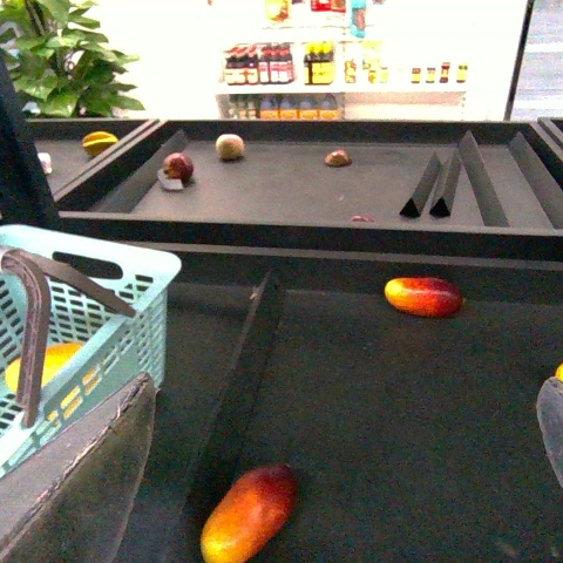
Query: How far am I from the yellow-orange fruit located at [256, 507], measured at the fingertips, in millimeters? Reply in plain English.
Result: 405 mm.
